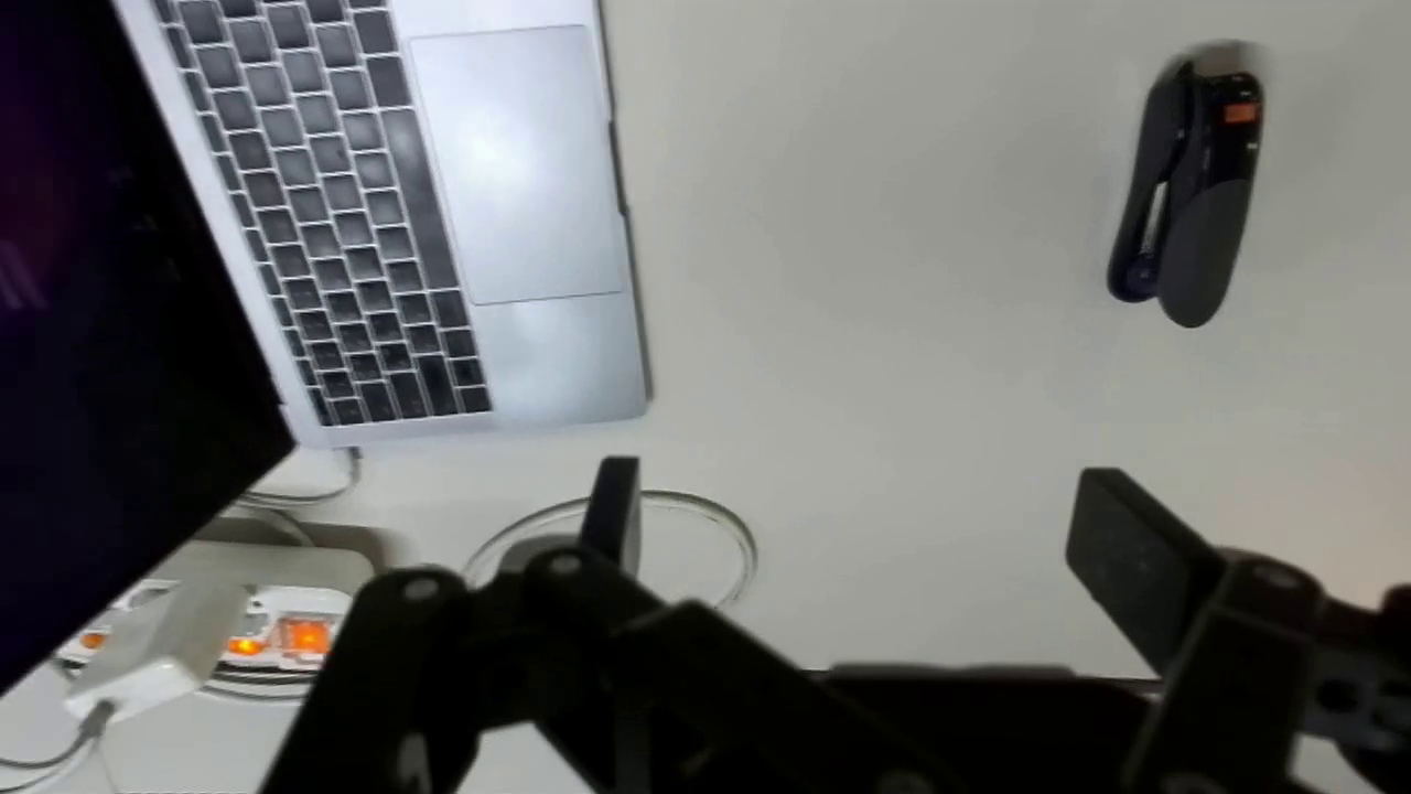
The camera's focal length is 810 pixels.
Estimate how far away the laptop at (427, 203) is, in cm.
41.7
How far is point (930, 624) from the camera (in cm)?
65.1
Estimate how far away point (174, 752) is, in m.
0.649
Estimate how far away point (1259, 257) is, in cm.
49.5
